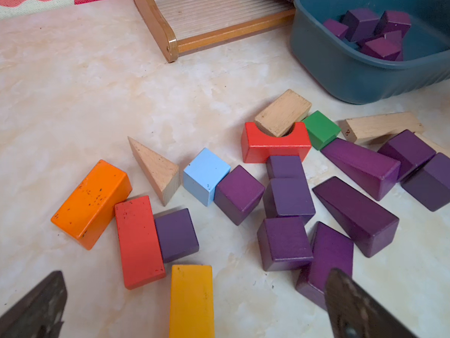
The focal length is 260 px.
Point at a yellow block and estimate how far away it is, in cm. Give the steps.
Position in the image: (192, 298)
Edge pixels: (170, 317), (213, 317)
Size in pixels = 213 - 170 = 43 px
True size: about 2.8 cm
Distance = focal length * true size / size in pixels = 260 * 2.8 / 43 = 16.9 cm
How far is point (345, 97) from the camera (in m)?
0.29
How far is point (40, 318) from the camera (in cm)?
8.0
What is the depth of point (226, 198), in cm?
20.5
